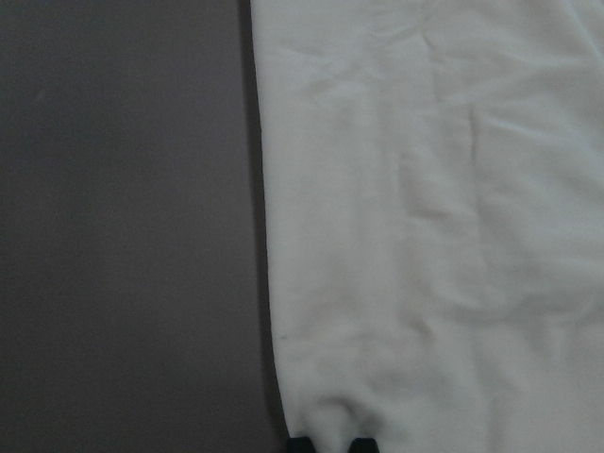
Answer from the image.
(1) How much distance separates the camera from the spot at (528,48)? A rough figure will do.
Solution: 20cm
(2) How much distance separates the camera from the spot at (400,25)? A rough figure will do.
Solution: 20cm
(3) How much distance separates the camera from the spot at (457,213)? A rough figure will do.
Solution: 18cm
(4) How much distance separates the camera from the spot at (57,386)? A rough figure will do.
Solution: 15cm
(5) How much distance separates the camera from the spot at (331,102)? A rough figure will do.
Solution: 18cm
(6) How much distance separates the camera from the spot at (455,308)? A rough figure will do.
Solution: 17cm
